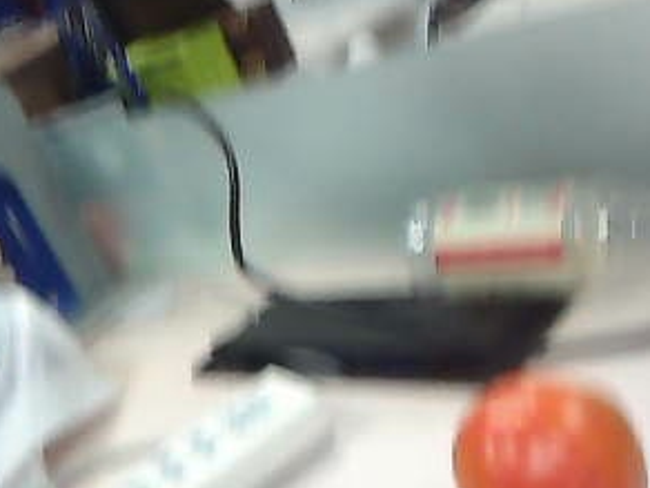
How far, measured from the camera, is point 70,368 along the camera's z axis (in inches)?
28.83

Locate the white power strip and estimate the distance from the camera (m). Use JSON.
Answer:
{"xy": [176, 477], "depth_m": 0.548}

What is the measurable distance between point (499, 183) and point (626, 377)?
186 millimetres

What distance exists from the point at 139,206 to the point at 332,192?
221 millimetres

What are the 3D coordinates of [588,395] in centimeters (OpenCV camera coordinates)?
(10.7, 6.2, 42.5)

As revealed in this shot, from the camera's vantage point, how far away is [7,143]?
902 millimetres

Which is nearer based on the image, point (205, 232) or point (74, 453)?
point (74, 453)

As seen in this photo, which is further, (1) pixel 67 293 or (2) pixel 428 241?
(1) pixel 67 293

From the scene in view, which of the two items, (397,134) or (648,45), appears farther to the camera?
(397,134)

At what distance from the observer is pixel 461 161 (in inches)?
27.13

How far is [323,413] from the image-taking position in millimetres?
572

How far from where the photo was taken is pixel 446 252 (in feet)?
2.10

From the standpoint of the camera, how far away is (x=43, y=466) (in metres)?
0.66

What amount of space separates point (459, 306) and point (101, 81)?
1.788 feet

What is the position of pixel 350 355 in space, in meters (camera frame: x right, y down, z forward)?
(0.016, 0.071, 0.649)

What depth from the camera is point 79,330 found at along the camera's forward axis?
90.8cm

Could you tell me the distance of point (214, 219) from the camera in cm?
86.0

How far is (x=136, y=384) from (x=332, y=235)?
192 mm
